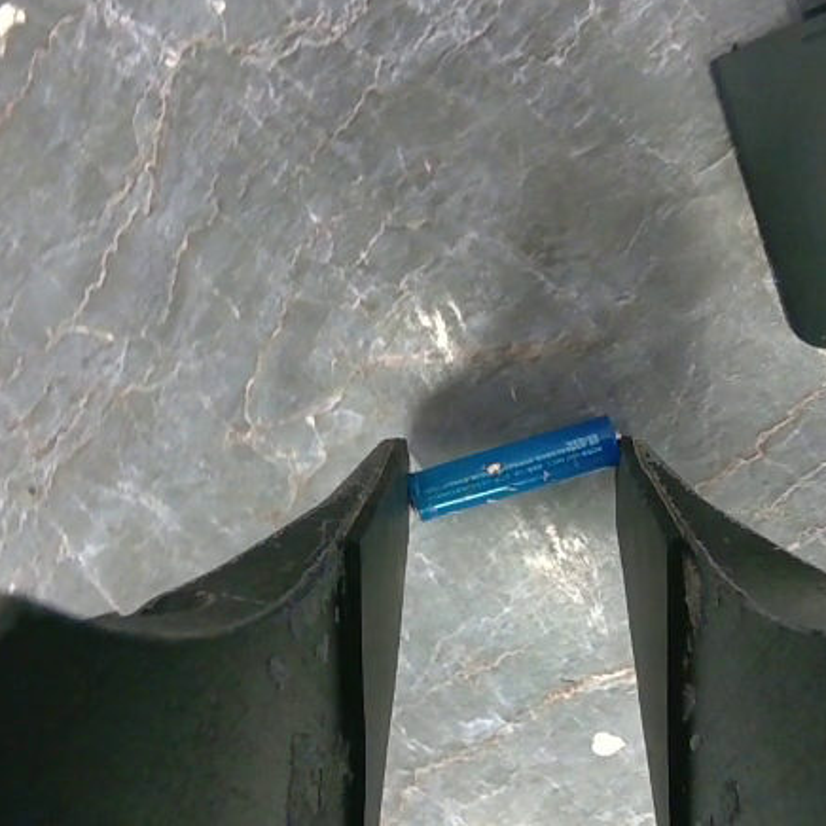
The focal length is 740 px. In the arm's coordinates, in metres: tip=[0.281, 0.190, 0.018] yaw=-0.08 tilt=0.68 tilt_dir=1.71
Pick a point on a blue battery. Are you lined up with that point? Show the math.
Blue battery: at (538, 461)
Spot straight below the gripper: (514, 463)
Error right in the picture: about 0.006 m
Error up in the picture: about 0.002 m
Picture right, in the arm's axes = (cos(yaw), sin(yaw)) = (cos(-0.08), sin(-0.08)) = (0.997, -0.080)
Picture up, in the arm's axes = (-sin(yaw), cos(yaw)) = (0.080, 0.997)
Move = error right * picture right + error up * picture up = 0.006 * (0.997, -0.080) + 0.002 * (0.080, 0.997) = (0.006, 0.002) m
Goal = tip + move = (0.281, 0.190) + (0.006, 0.002) = (0.287, 0.192) m
Length of the move = sqrt(0.006^2 + 0.002^2) = 0.006 m
Lined up (within 0.02 m)? 0.006 < 0.02, so yes
